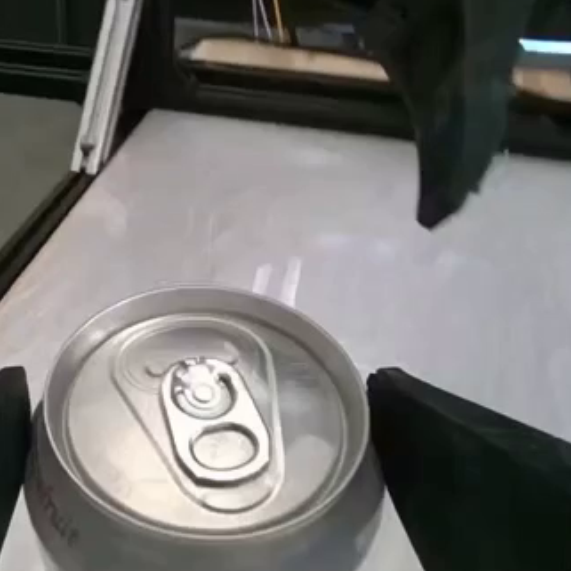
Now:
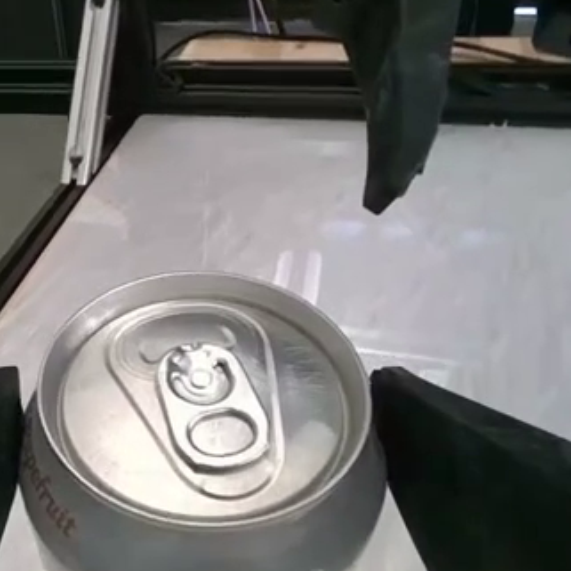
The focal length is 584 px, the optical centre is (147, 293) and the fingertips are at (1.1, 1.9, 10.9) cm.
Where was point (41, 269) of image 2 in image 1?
[46, 258]
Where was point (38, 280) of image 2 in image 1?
[42, 268]
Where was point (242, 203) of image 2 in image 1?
[248, 207]
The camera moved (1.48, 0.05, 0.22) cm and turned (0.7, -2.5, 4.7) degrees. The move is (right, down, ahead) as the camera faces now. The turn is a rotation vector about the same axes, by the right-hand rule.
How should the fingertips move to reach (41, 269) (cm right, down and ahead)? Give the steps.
In image 1: (46, 258)
Lens distortion: small
Without the rotation = (46, 258) rotated by (-0.7, 2.5, -4.7) degrees = (70, 273)
Shift in x = 70 - 41 = 29 px
Pixels from centre = 70 - 147 = -77 px
Depth = (focal length * move right - pixels from centre * move ahead) / shift = (584 * 1.48 - (-77) * 0.22) / 29 = (864.32 - (-16.94)) / 29 = 881.26 / 29 = 30.4 cm
Right of the camera = (x - centre x) * depth / focal length = (41 - 147) * 30.4 / 584 = -5.5 cm
Down from the camera = (y - centre y) * depth / focal length = (269 - 293) * 30.4 / 584 = -1.2 cm
From the fingertips = (right, down, depth) - fingertips = (-5.5, -1.2, 30.4) - (1.1, 1.9, 10.9) = (-6.6, -3.1, 19.5) cm
Between the fingers? no
